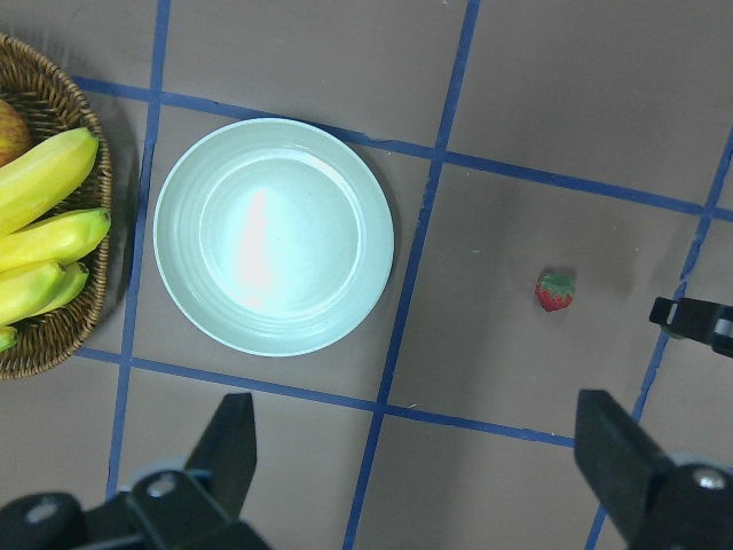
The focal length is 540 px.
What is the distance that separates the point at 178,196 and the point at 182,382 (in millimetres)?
173

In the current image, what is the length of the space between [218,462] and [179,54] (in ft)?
1.32

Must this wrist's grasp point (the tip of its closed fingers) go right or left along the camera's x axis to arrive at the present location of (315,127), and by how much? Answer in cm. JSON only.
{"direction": "left", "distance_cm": 5.8}

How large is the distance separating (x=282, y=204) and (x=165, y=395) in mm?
212

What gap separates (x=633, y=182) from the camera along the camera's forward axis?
454 millimetres

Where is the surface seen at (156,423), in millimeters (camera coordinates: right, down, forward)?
(-206, 141, 503)

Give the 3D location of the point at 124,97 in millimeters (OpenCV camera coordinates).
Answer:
(-206, -143, 438)

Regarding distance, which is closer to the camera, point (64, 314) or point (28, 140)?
point (28, 140)

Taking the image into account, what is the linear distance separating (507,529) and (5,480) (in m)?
0.49

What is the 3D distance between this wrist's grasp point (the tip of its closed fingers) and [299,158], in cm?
31.9

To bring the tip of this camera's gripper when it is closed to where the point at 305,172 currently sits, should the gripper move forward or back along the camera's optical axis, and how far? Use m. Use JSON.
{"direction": "forward", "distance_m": 0.285}

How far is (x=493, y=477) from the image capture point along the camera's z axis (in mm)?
516

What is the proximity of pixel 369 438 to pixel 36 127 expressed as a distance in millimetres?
392

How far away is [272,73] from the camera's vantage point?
1.423 feet

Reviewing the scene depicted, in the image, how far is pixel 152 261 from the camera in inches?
18.42

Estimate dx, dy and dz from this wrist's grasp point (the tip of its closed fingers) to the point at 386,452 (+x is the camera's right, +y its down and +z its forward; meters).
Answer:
(-0.001, 0.131, 0.351)

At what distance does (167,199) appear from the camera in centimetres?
43.4

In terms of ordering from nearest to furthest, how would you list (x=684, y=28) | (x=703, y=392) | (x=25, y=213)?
(x=25, y=213), (x=684, y=28), (x=703, y=392)

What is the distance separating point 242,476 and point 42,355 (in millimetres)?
409

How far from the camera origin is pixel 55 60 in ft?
1.42

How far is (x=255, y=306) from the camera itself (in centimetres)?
46.7

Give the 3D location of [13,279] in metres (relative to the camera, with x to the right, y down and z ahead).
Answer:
(-0.267, 0.004, 0.394)

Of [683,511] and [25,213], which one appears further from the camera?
[25,213]

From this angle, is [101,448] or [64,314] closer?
[64,314]

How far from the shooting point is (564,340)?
1.592 ft

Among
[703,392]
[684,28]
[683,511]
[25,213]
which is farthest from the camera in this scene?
[703,392]

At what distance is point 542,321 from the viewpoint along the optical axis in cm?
48.1
